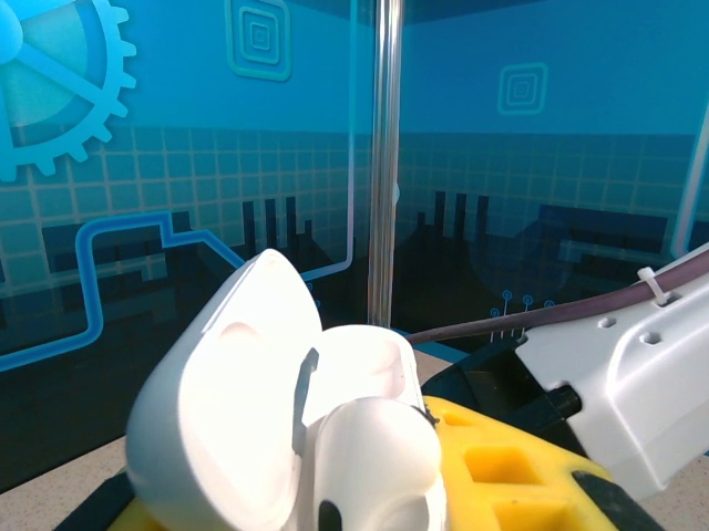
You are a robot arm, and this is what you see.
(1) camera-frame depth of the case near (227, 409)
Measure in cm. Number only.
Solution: 5.7
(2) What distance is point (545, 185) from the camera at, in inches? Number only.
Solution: 27.0
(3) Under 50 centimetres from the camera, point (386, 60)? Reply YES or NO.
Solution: NO
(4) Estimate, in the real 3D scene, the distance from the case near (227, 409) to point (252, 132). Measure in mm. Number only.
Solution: 648
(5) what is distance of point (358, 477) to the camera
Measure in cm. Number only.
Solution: 5.6
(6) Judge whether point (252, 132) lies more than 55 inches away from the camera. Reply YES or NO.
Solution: NO
